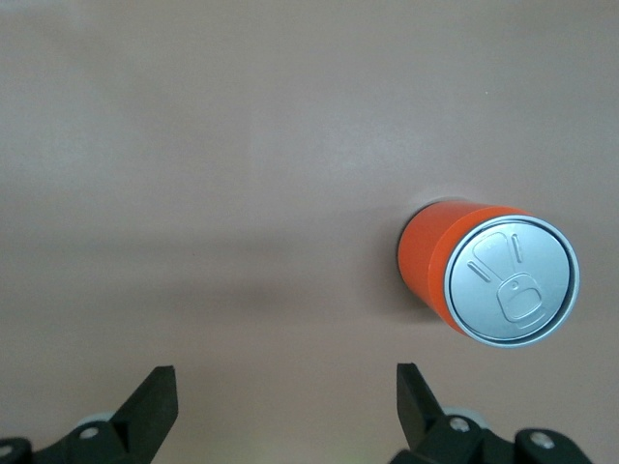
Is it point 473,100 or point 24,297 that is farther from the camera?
point 24,297

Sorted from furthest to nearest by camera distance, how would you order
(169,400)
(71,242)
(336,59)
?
(71,242), (336,59), (169,400)

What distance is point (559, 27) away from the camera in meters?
0.595

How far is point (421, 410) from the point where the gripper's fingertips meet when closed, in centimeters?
6.3

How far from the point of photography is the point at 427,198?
2.080 feet

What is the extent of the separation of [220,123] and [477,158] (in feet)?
1.416

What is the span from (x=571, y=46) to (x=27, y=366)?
1083 millimetres

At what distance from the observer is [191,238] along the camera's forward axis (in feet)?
2.103

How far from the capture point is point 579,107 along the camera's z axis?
0.613 meters

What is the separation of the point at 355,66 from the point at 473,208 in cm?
29.6

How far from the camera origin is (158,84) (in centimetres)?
60.3

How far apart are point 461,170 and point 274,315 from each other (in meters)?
0.407

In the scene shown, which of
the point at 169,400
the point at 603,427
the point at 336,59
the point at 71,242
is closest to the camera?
the point at 169,400

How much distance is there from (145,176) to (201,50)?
22.4 centimetres

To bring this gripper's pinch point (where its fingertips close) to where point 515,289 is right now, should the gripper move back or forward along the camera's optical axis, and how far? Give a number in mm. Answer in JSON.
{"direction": "forward", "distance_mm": 281}

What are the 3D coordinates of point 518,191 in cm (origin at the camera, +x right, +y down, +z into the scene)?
(35.2, -7.1, 63.3)

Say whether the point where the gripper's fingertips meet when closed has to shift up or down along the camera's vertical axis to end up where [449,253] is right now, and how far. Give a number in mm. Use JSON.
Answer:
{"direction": "up", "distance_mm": 35}

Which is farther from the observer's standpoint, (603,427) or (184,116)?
(603,427)

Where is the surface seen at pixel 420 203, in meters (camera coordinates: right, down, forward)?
(0.184, -0.051, 0.635)

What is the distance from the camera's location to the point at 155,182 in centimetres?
62.6

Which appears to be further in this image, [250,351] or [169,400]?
[250,351]

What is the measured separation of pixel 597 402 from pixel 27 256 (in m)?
1.061

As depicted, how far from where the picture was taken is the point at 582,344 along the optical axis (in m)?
0.675

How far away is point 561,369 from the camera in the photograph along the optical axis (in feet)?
2.236

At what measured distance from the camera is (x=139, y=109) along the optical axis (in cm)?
60.8

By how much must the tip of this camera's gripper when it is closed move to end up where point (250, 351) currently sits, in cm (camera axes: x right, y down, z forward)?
(-9.9, 15.2, 50.8)

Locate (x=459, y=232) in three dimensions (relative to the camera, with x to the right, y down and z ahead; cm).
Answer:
(18.0, -0.1, 45.5)
